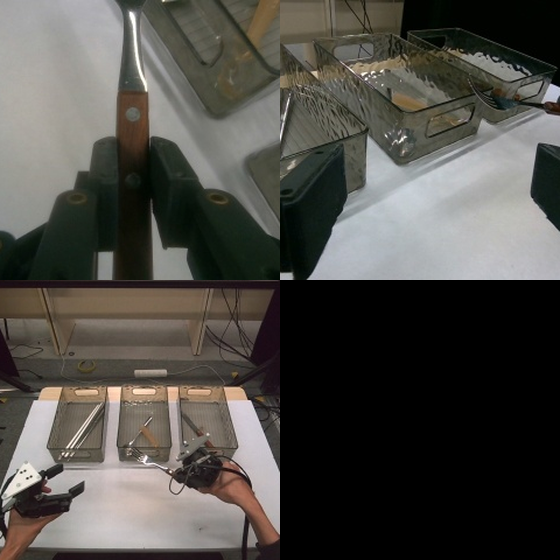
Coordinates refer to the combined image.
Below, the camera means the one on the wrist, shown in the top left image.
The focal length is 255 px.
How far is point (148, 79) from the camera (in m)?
0.217
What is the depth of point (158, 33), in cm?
22.6
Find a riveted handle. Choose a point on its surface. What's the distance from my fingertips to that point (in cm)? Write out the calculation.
Where the fingertips would meet: pixel (130, 154), depth ≈ 11.2 cm
Riveted handle: pixel (132, 145), depth ≈ 8.7 cm
Forward = object depth − fingertip depth = 8.7 − 11.2 = -2.5 cm
Right of the fingertips ≈ -0.1 cm
Down from the fingertips ≈ -0.5 cm
Distance = √(forward² + right² + down²) = √((-2.5)² + (-0.1)² + (-0.5)²) = 2.6 cm
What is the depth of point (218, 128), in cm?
20.8
